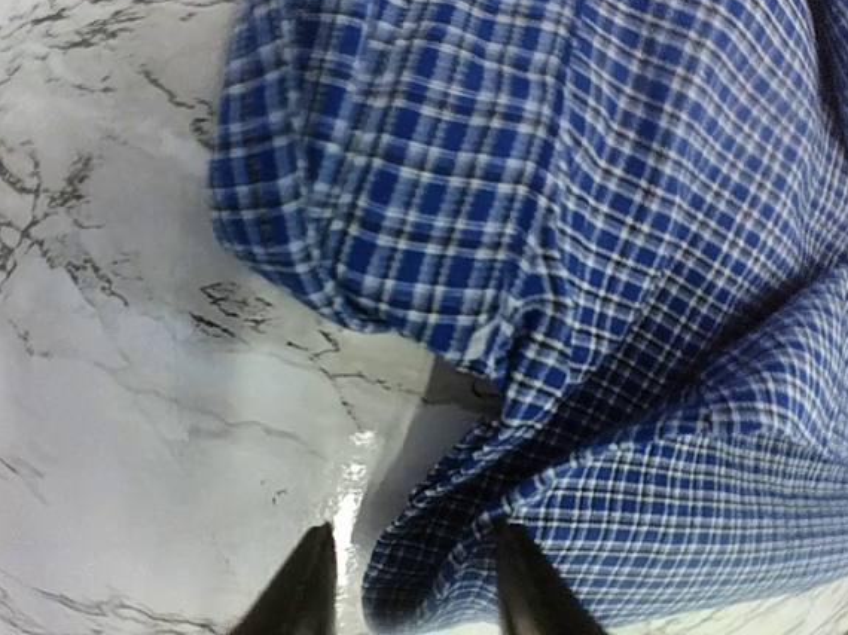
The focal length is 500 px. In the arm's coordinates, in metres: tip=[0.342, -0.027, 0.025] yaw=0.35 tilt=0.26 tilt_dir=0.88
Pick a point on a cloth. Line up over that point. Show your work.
Cloth: at (570, 155)
Going straight down, the gripper lands at: (406, 515)
Gap right in the image ≈ 0.030 m
Gap up in the image ≈ 0.076 m
Image right, in the arm's axes = (cos(yaw), sin(yaw)) = (cos(0.35), sin(0.35)) = (0.939, 0.343)
Image up, in the arm's axes = (-sin(yaw), cos(yaw)) = (-0.343, 0.939)
Move = gap right · image right + gap up · image up = 0.030 · (0.939, 0.343) + 0.076 · (-0.343, 0.939) = (0.002, 0.082) m
New position = tip + move = (0.342, -0.027) + (0.002, 0.082) = (0.344, 0.055) m
Distance to move = √(0.002² + 0.082²) = 0.082 m
Lined up before moving (within 0.02 m)? 0.082 ≥ 0.02, so no
